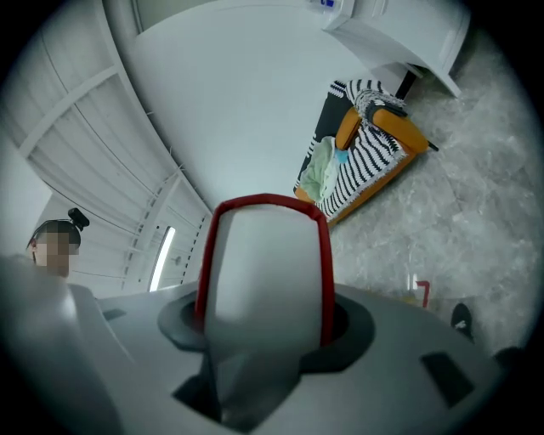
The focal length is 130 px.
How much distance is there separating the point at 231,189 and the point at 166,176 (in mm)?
1224

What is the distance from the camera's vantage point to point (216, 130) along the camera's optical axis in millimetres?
1285

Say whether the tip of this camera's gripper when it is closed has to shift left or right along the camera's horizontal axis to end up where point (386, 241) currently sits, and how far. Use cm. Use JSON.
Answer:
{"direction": "right", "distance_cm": 90.9}

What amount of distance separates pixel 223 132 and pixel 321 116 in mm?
1073

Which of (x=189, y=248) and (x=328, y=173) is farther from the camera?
(x=189, y=248)

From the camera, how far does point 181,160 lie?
1.831 meters

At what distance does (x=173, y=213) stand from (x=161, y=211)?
0.556m

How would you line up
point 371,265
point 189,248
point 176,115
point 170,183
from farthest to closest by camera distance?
1. point 189,248
2. point 170,183
3. point 176,115
4. point 371,265

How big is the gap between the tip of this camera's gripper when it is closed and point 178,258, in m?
2.761

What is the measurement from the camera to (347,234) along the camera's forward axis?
1329 mm

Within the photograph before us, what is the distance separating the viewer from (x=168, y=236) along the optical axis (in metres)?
1.807

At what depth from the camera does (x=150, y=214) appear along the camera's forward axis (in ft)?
5.443

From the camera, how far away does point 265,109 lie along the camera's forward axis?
0.997m

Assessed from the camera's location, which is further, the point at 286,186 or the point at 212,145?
the point at 286,186

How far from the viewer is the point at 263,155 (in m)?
1.543

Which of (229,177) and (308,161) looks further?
(229,177)

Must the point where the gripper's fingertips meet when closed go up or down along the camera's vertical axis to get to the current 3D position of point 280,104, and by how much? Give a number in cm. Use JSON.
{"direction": "up", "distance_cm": 106.9}

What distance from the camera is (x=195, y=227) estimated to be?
3.282 m

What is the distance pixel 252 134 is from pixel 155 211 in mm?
1858

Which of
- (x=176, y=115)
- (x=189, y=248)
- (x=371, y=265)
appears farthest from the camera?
(x=189, y=248)

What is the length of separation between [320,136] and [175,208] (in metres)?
2.737

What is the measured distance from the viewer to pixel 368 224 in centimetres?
100.3

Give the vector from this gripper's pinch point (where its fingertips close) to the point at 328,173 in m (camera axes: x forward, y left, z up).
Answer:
(0.961, -0.562, 0.454)

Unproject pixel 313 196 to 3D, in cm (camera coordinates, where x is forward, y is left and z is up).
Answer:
(137.4, -51.1, 23.7)

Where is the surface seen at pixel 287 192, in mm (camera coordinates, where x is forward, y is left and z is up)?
(2148, -349, 434)

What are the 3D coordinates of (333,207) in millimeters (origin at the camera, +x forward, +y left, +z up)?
(1095, -605, 93)

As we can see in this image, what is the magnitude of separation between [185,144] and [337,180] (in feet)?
6.501
